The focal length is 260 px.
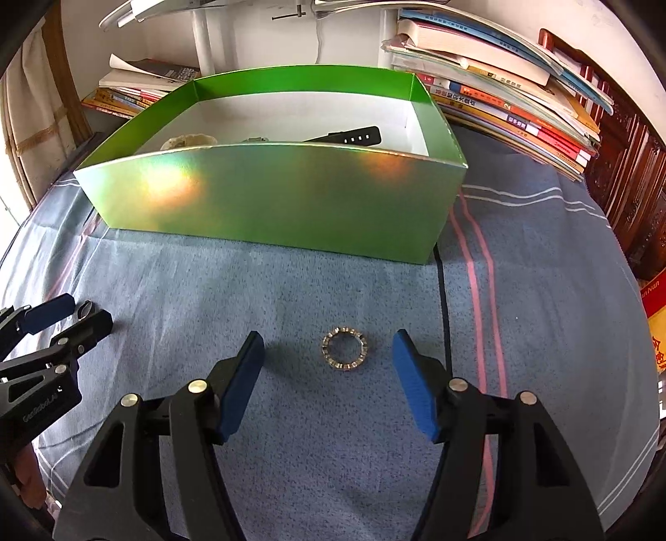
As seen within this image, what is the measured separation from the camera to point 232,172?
0.370 ft

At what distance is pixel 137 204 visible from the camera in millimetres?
143

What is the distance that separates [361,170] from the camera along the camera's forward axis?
0.340 feet

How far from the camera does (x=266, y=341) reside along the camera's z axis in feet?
0.415

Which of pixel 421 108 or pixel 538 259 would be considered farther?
pixel 421 108

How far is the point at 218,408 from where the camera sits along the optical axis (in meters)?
0.063

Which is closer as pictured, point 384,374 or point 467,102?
point 384,374

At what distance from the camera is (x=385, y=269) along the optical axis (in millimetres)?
151

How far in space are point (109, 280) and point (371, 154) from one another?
0.204 m

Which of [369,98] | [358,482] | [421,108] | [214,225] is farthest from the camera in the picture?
[369,98]

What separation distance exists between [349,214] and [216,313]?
0.092 meters

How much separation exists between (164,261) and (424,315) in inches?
6.87

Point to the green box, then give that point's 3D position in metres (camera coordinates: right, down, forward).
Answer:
[271,196], at (-0.029, -0.037, 0.124)

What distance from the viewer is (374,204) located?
11.8 cm

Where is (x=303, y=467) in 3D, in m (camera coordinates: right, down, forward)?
(-0.012, 0.089, 0.091)

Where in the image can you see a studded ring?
[344,348]

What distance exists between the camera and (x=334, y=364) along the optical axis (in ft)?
0.391

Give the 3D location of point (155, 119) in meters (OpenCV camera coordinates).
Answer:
(-0.190, -0.165, 0.196)

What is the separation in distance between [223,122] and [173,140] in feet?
0.400
